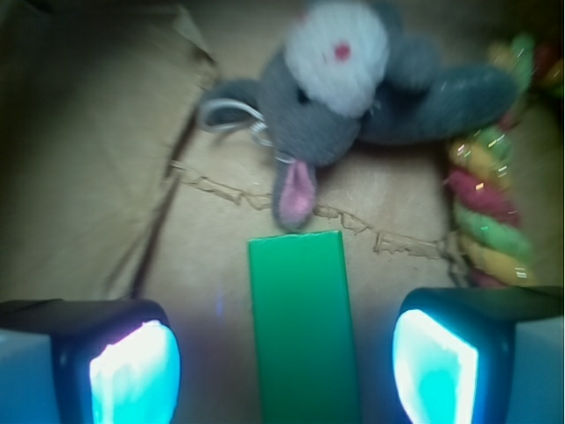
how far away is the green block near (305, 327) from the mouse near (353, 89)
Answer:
2.6 inches
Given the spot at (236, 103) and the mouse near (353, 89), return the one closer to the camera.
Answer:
the mouse near (353, 89)
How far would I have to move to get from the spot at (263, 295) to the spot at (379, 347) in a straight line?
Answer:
1.7 inches
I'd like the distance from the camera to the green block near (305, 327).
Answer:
3.4 inches
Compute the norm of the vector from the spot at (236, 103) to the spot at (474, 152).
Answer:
2.8 inches
